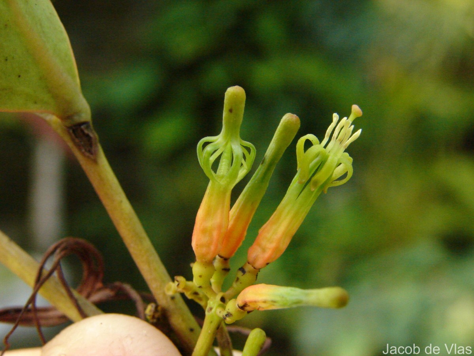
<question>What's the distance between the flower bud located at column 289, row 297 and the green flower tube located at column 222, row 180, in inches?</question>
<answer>about 0.8 in</answer>
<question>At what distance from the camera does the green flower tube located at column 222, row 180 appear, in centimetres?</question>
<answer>about 10.3 cm</answer>
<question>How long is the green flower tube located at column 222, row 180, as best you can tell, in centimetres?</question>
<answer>about 3.0 cm</answer>
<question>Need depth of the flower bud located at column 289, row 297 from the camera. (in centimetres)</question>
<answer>about 9.4 cm</answer>
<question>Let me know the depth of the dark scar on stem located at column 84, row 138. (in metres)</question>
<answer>about 0.109 m</answer>
